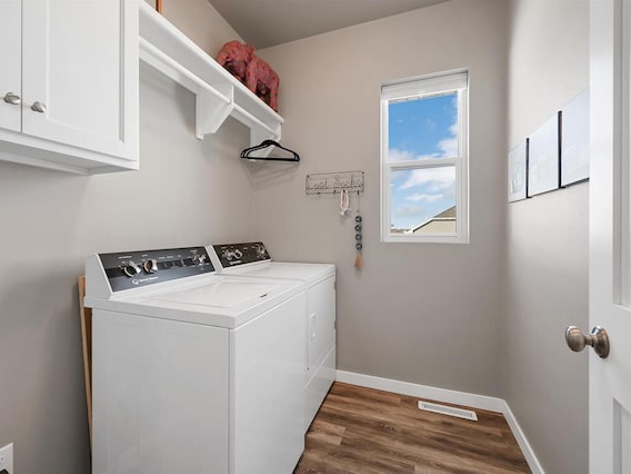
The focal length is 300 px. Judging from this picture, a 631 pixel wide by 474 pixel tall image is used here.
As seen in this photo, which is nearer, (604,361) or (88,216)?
(604,361)

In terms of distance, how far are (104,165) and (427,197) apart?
204 cm

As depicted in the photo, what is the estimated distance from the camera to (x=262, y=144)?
232 cm

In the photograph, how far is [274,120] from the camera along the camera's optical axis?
246 centimetres

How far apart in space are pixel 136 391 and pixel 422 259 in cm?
189

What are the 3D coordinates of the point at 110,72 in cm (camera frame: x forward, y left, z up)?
(102, 73, 59)

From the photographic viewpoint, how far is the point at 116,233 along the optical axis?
141 cm

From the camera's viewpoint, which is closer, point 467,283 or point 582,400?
point 582,400

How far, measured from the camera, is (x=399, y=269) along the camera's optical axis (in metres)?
2.26

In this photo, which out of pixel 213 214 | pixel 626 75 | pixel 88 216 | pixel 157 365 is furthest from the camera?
pixel 213 214

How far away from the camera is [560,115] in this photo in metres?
1.26

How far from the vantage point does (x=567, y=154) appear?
1.21 metres

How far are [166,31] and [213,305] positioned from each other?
127 centimetres

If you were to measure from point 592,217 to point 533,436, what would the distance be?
1380 mm

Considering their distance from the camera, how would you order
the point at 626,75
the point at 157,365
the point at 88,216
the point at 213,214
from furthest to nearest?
the point at 213,214
the point at 88,216
the point at 157,365
the point at 626,75

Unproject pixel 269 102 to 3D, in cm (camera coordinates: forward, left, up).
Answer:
(244, 39, 111)

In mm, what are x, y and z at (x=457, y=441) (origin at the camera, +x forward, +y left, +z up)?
(1745, -808, -1172)

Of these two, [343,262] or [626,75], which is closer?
[626,75]

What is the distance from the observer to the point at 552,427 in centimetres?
134

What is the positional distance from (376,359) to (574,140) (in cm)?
182

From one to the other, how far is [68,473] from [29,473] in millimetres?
170

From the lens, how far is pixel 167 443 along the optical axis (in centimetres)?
104

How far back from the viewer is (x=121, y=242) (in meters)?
1.43
